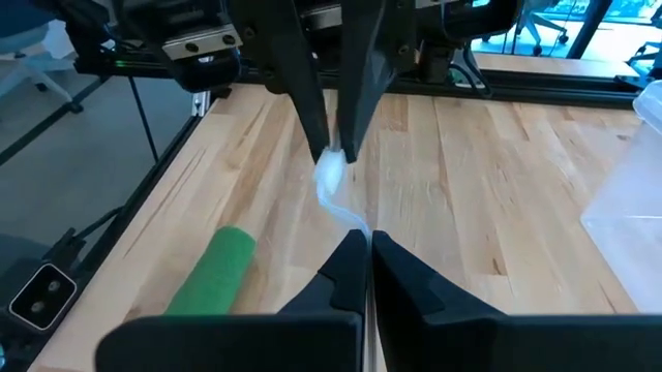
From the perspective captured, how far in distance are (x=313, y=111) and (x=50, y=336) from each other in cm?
32.0

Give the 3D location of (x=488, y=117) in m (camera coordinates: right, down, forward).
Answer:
(0.238, -0.109, 0.523)

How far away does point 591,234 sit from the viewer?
365 millimetres

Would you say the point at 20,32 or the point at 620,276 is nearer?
the point at 620,276

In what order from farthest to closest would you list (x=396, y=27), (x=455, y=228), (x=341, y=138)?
1. (x=455, y=228)
2. (x=396, y=27)
3. (x=341, y=138)

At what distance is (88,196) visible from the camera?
1.381 m

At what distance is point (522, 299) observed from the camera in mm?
311

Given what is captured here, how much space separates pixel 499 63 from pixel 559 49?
92.64 inches

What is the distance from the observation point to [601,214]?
0.358 m

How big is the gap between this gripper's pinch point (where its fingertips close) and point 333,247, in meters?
0.244

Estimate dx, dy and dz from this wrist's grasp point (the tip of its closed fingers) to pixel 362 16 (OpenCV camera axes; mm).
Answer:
(-1, -82, 15)

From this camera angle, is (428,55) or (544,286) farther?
(428,55)

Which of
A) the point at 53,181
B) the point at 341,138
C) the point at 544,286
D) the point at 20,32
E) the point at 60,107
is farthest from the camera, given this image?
the point at 60,107

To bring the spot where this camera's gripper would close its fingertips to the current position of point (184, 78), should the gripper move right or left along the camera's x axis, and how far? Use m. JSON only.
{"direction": "left", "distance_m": 0.094}

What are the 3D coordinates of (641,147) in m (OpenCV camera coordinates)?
(0.276, -0.035, 0.300)

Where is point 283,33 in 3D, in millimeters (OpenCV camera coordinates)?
(-21, -59, 129)

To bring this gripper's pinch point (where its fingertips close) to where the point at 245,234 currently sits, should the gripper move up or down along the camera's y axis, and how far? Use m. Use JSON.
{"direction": "down", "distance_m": 0.027}

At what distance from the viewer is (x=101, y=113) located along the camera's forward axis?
1809 millimetres

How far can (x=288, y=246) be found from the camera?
0.349 m

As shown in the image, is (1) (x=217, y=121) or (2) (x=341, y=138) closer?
(2) (x=341, y=138)

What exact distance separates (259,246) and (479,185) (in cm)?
27.5

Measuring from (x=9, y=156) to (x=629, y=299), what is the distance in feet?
7.186

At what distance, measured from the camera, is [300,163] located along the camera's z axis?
440mm

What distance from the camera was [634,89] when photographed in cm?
56.3

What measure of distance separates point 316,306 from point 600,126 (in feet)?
2.030

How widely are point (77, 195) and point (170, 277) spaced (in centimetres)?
140.7

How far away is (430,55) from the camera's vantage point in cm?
52.8
